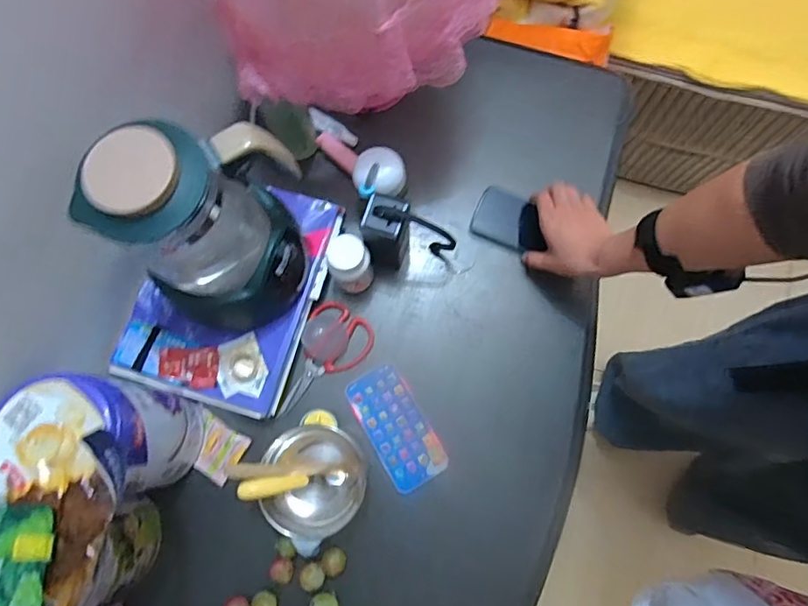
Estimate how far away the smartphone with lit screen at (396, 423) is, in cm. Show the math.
Edge pixels: (364, 373), (427, 482)
Physical size ≈ 16.3 cm
Apparent size = √((427 - 364)² + (482 - 373)²) = 126 px
Focal length ≈ 510 px
Distance = focal length · physical size / apparent size = 510 · 16.3 / 126 = 66.0 cm
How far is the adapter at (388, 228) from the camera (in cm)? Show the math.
Edge pixels: (387, 196), (379, 270)
Physical size ≈ 9.6 cm
Apparent size = √((387 - 379)² + (270 - 196)²) = 74 px
Distance = focal length · physical size / apparent size = 510 · 9.6 / 74 = 66.2 cm
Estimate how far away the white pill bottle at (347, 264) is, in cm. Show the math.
Edge pixels: (349, 233), (349, 293)
Physical size ≈ 7.8 cm
Apparent size = 293 - 233 = 60 px
Distance = focal length · physical size / apparent size = 510 · 7.8 / 60 = 66.3 cm
